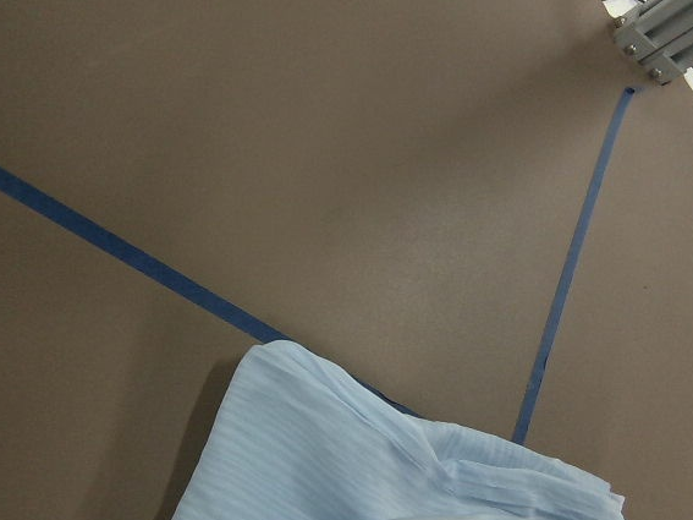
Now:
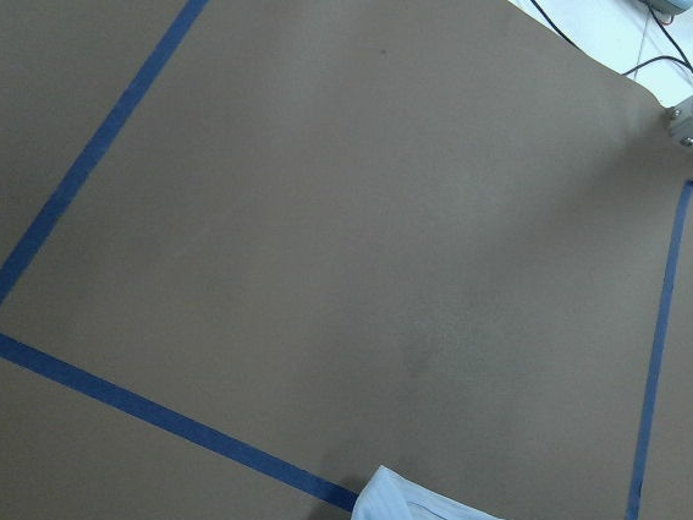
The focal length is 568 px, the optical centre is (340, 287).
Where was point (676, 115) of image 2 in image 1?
[621, 23]
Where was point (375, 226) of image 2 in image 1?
[304, 80]
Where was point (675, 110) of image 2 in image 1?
[621, 19]
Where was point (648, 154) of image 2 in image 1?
[590, 58]
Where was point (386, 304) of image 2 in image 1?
[308, 154]
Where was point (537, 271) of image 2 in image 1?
[465, 147]
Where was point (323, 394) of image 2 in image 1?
[234, 227]
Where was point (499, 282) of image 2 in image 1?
[425, 151]
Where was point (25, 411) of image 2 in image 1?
out of view
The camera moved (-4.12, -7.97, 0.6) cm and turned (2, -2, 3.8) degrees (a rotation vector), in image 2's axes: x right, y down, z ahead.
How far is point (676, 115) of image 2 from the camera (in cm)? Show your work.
In image 1: (621, 23)
Lens distortion: small
With the camera's turn undone = (621, 23) rotated by (-2, 2, -3.8) degrees = (624, 24)
Shift in y = 24 − 115 = -91 px
Pixels from centre = 24 − 287 = -263 px
Depth = (focal length × move down − pixels from centre × move ahead) / shift = (568 × (-7.97) − (-263) × 0.6) / (-91) = (-4526.96 − (-157.8)) / (-91) = -4369.16 / (-91) = 48.0 cm
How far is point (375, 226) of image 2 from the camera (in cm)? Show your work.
In image 1: (304, 80)
Lens distortion: small
With the camera's turn undone = (304, 80) rotated by (-2, 2, -3.8) degrees = (311, 105)
Shift in y = 105 − 226 = -121 px
Pixels from centre = 105 − 287 = -182 px
Depth = (focal length × move down − pixels from centre × move ahead) / shift = (568 × (-7.97) − (-182) × 0.6) / (-121) = (-4526.96 − (-109.2)) / (-121) = -4417.76 / (-121) = 36.5 cm
